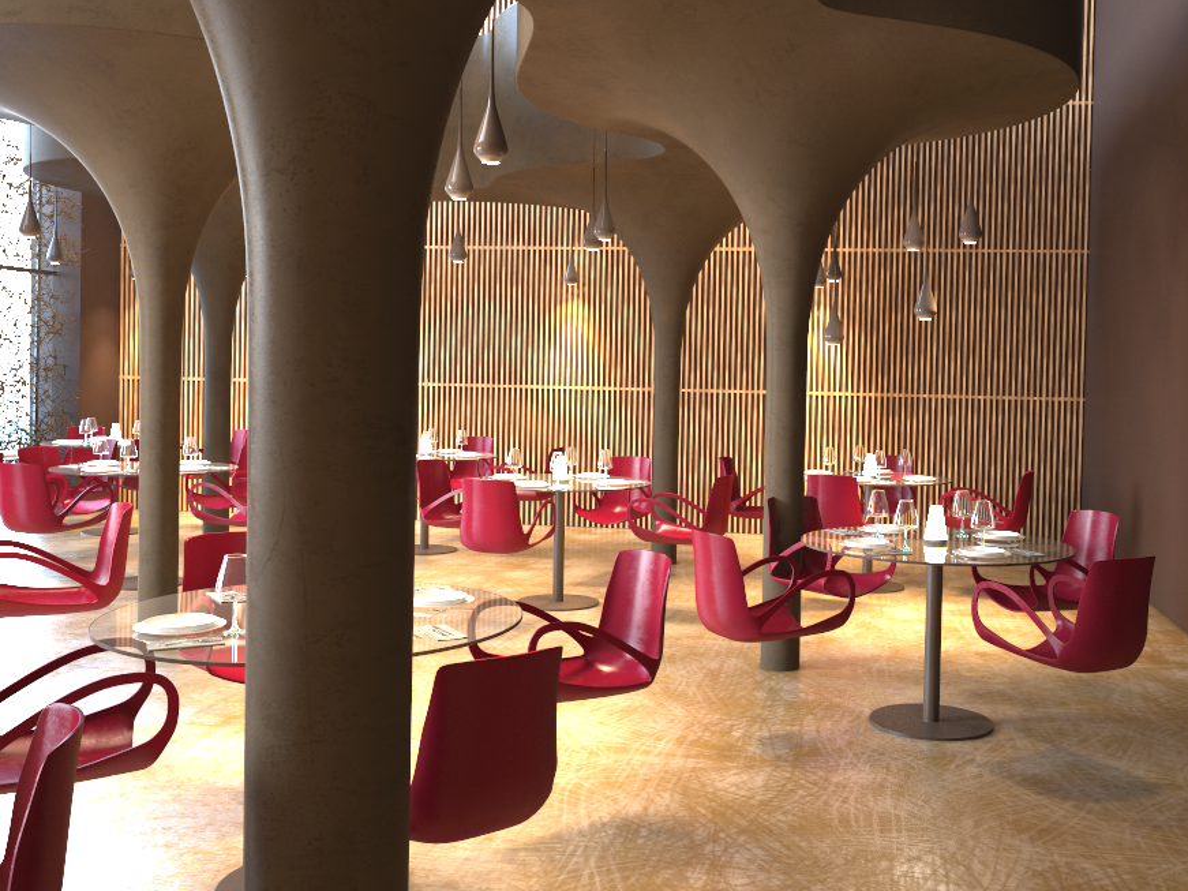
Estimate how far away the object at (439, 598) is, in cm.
525.1
